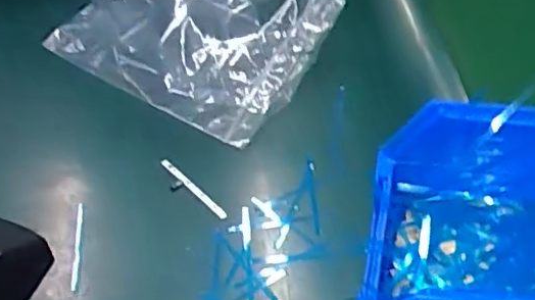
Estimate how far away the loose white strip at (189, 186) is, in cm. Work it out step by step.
Opposite edges: (159, 162), (224, 220)
Real size ≈ 5.1 cm
Size in pixels = √((224 − 159)² + (220 − 162)²) = 87 px
Focal length ≈ 640 px
Depth = focal length × real size / size in pixels = 640 × 5.1 / 87 = 37.5 cm
